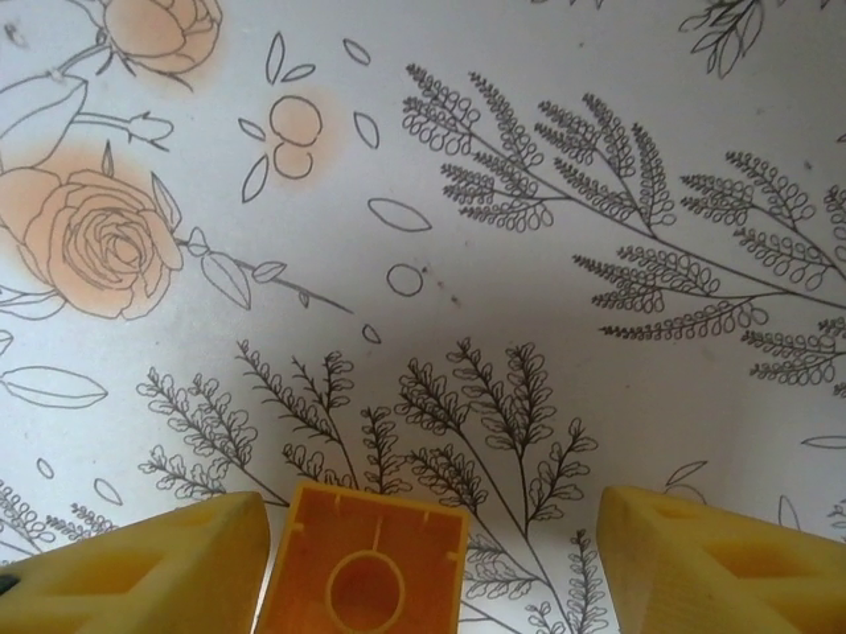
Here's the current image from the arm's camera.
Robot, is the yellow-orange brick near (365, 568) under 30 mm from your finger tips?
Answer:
Yes.
